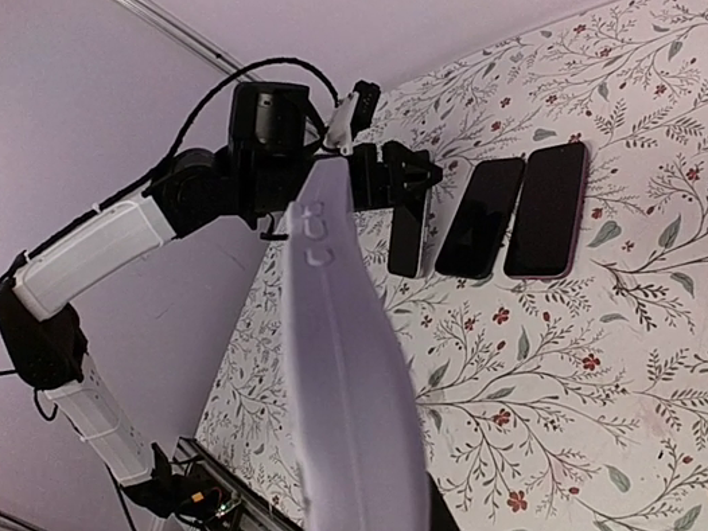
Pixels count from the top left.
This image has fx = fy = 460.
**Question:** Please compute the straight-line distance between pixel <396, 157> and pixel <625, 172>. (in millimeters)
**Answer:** roughly 221 millimeters

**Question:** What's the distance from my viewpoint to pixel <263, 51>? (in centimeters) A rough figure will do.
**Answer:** roughly 84 centimeters

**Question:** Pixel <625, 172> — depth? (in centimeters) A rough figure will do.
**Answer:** roughly 36 centimeters

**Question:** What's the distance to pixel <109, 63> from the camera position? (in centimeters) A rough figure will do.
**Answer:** roughly 75 centimeters

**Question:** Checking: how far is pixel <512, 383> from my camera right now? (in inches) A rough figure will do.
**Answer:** roughly 14 inches

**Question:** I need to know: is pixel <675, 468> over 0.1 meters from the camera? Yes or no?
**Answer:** yes

